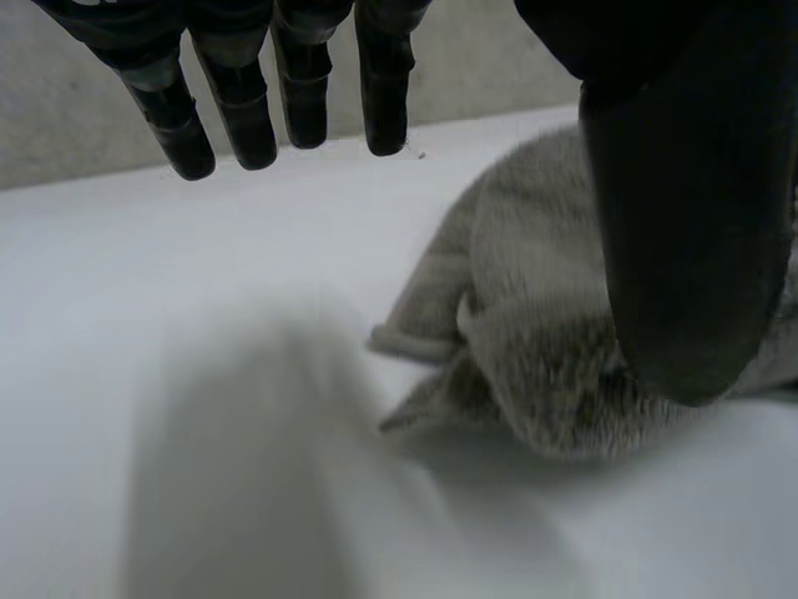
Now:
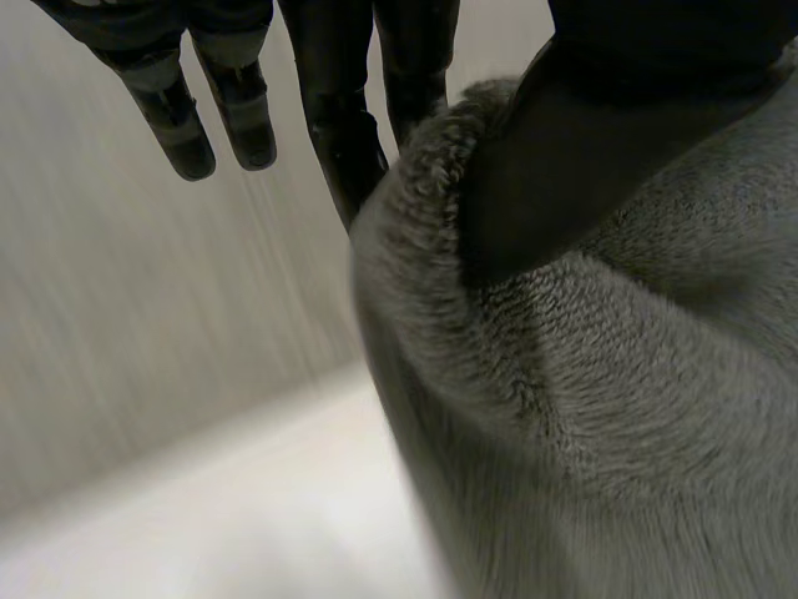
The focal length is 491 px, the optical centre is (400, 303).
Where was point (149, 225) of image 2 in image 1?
out of view
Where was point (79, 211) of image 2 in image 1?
out of view
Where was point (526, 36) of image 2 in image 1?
out of view
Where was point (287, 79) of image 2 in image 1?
out of view
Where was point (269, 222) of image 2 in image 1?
out of view
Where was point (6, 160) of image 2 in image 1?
out of view
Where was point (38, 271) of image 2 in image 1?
out of view
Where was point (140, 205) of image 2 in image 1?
out of view
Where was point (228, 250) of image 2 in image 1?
out of view
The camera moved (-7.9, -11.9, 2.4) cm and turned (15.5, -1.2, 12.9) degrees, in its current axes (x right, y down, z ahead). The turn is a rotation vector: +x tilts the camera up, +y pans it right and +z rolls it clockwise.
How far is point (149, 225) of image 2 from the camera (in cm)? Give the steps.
Match in image 1: out of view, so can't triangulate
Depth by eye ≈ 54.0 cm
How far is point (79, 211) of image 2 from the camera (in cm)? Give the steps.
Match in image 1: out of view, so can't triangulate
Depth by eye ≈ 50.9 cm
